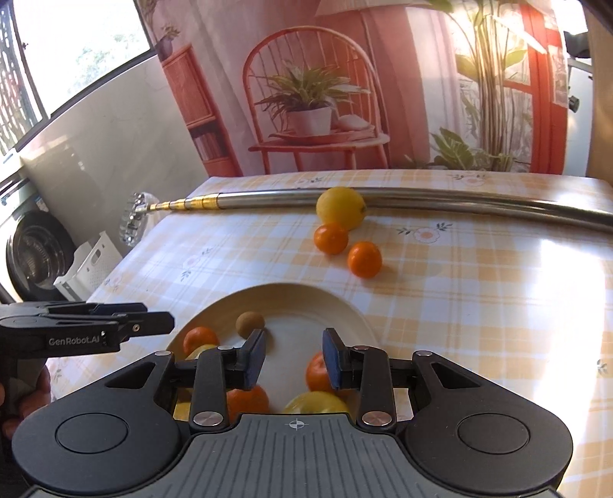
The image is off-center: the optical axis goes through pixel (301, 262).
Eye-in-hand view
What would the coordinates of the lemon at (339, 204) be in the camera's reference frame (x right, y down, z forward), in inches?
(2.1, -2.9, 12.8)
